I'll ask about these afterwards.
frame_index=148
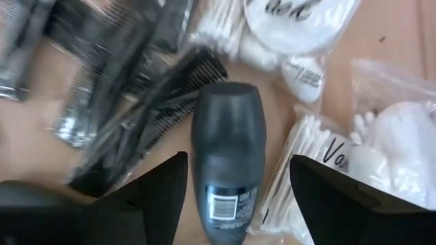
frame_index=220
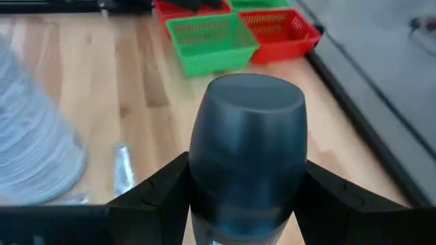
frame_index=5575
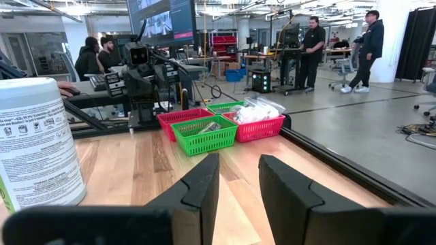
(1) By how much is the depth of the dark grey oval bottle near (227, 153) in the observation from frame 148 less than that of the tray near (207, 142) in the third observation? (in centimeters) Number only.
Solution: 43.1
